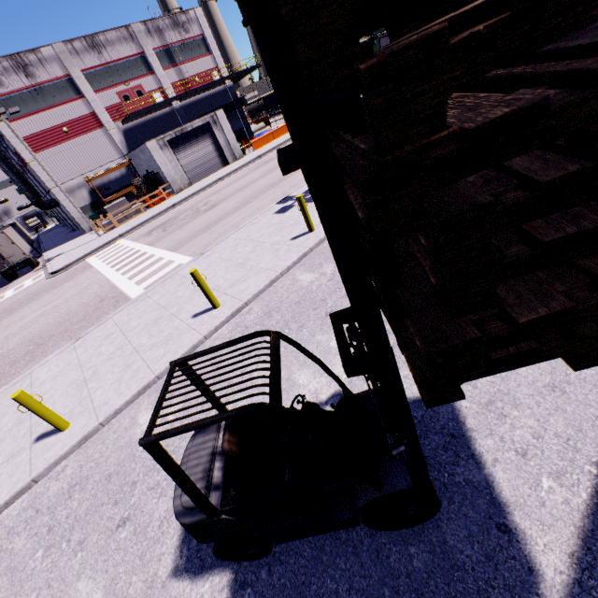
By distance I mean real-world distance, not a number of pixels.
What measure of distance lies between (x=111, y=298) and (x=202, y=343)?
7.99 m

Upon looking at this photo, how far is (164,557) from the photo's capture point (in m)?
3.67

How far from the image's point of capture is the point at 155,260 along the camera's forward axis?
14.8m

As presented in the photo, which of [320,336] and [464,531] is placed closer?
[464,531]

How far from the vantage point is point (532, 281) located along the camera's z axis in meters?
1.10

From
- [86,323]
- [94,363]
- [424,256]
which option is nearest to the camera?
[424,256]

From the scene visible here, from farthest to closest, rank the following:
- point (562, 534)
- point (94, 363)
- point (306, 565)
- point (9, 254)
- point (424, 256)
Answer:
point (9, 254), point (94, 363), point (306, 565), point (562, 534), point (424, 256)

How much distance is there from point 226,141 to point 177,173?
663cm

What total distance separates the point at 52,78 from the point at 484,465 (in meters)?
41.8

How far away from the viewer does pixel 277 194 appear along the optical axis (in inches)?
628

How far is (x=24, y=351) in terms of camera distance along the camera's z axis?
11500 millimetres

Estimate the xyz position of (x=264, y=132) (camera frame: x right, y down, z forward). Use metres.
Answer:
(-5.12, -25.03, 44.88)

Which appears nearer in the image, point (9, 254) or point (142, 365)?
point (142, 365)

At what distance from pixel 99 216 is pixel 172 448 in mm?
34453

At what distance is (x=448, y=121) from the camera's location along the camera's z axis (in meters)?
0.85

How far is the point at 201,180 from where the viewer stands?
101ft

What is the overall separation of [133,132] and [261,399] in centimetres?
3856

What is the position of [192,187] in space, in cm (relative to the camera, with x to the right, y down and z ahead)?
(-1039, -1093, 2928)

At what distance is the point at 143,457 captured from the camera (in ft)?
16.5

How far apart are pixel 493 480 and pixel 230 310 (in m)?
6.03

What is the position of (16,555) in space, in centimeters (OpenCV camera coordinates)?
(-422, 383, 447)

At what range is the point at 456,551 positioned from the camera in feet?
9.07

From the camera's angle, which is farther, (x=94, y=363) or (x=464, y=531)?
(x=94, y=363)
